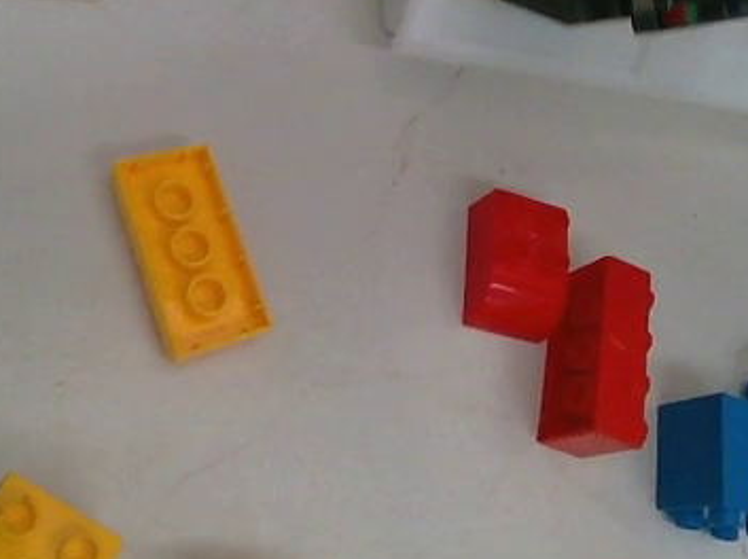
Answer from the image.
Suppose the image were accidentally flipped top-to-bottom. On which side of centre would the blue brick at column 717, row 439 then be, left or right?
Right.
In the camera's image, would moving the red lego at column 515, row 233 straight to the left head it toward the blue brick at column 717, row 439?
No.
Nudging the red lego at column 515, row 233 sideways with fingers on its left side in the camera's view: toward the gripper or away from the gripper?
Away from the gripper.
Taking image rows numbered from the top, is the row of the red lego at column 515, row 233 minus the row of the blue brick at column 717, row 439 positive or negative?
Negative.
